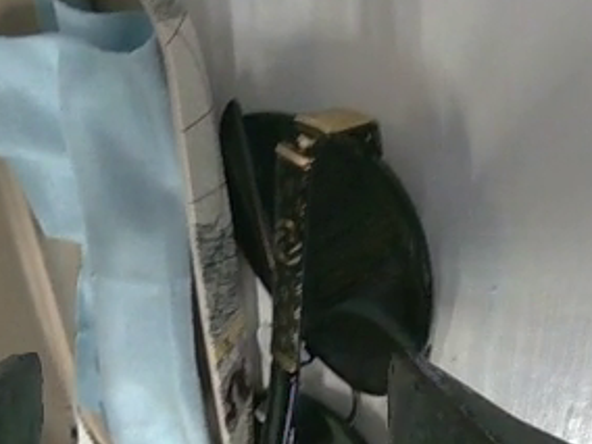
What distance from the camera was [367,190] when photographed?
15.3 cm

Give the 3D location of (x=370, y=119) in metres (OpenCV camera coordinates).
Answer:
(0.013, -0.019, 0.155)

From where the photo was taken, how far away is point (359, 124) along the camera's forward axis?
152 mm

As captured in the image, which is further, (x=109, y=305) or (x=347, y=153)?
(x=109, y=305)

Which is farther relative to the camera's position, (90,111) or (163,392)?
(163,392)

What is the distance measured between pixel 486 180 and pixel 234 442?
0.082m

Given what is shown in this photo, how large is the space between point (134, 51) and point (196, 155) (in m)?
0.022

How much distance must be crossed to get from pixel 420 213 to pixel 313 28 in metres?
0.040

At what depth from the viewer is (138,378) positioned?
184 millimetres

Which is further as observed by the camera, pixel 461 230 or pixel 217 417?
pixel 217 417

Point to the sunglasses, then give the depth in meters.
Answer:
(361,269), 0.158 meters

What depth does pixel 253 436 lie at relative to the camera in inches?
7.35

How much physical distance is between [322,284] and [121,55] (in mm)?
57

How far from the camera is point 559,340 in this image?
15.5 centimetres

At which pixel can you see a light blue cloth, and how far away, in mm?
(103, 217), 167 mm

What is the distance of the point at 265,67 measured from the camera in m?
0.166

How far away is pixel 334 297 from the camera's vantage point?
16.0 cm

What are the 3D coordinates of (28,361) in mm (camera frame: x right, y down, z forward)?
(-45, 23, 132)

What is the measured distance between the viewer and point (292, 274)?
155mm
